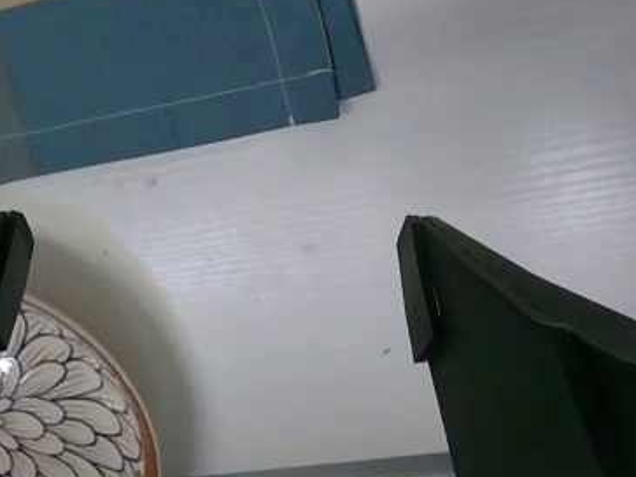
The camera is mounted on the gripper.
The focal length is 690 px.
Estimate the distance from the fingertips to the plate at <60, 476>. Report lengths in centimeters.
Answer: My estimate: 29.2cm.
